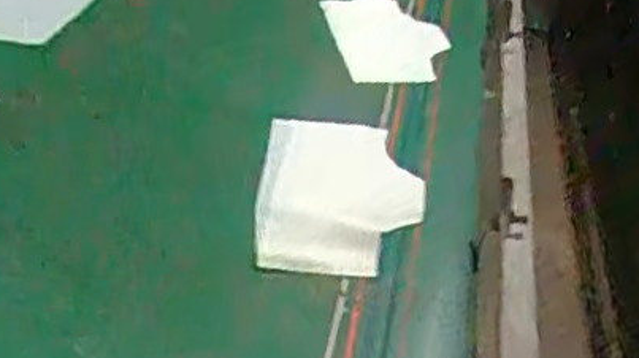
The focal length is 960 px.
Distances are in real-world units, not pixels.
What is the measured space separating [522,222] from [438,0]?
77.6 centimetres

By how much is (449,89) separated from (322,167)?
34.1cm

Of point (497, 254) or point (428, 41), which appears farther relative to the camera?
point (428, 41)

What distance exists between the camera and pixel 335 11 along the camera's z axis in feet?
5.240

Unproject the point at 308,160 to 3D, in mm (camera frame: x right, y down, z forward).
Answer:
(-13, -22, 1145)

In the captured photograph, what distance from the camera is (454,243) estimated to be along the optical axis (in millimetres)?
1061

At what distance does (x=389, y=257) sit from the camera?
3.291 feet

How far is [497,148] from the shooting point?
4.644 ft

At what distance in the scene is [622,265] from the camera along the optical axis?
1.873 metres

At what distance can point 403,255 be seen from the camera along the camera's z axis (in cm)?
100.5

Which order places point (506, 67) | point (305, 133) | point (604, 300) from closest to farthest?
point (305, 133)
point (506, 67)
point (604, 300)

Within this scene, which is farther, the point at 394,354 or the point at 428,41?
the point at 428,41

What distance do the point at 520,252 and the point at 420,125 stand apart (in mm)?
279

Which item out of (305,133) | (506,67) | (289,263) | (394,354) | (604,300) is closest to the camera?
(394,354)

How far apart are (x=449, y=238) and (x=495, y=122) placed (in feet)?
1.358

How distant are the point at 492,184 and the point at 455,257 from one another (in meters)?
0.287

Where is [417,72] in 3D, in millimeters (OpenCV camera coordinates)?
(181, -197, 1768)

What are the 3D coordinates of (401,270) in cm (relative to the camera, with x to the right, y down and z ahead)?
(8.4, 9.3, 97.8)

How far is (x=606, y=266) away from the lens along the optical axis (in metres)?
1.823

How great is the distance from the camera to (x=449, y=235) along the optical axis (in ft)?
3.568

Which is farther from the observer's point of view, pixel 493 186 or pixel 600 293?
pixel 600 293

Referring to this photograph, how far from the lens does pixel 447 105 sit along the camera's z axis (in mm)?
1376

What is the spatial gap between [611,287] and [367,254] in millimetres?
918
